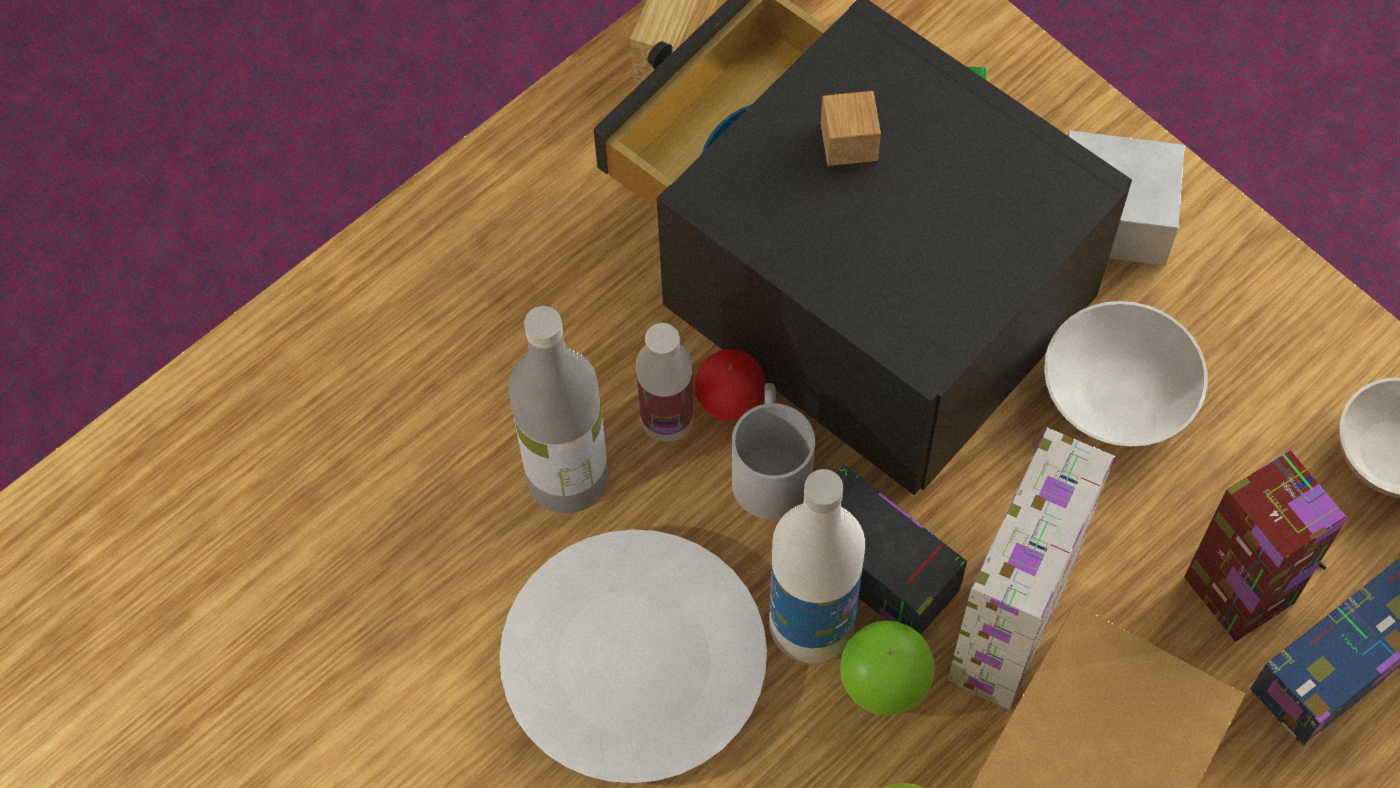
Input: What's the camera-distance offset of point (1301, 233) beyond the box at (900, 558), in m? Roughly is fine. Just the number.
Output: 1.3
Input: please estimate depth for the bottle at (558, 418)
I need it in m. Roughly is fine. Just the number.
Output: 1.9
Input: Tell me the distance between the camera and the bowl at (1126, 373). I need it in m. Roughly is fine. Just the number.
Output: 2.1
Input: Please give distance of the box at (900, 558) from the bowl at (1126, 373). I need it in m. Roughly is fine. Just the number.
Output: 0.3
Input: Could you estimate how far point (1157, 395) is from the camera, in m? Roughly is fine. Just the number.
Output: 2.1
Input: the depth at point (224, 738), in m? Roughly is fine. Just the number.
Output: 2.0
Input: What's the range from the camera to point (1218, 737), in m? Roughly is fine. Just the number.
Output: 1.9
